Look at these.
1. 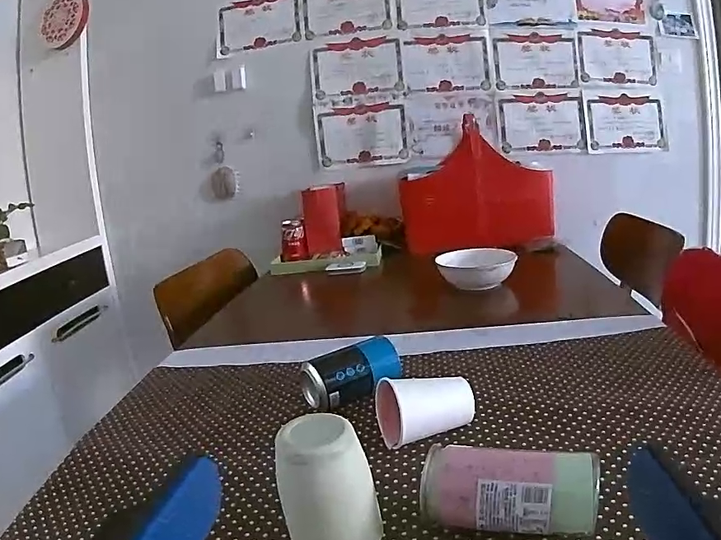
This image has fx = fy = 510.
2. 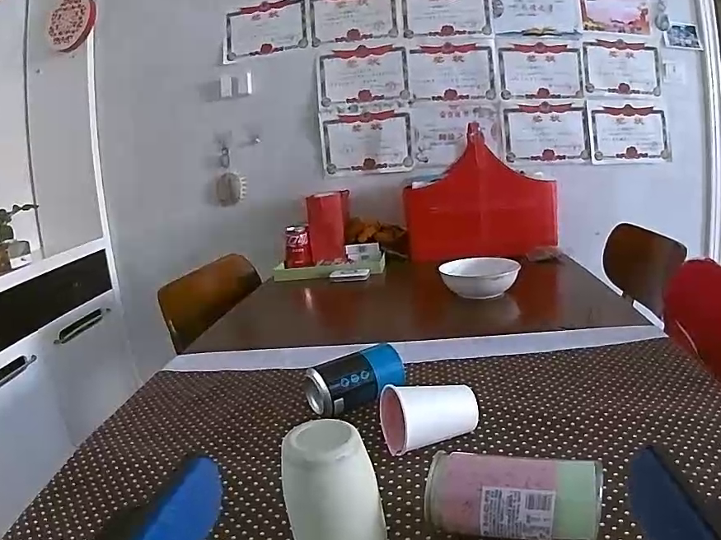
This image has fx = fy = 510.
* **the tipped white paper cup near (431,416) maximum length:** 0.107 m
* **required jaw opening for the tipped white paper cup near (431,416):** 0.063 m
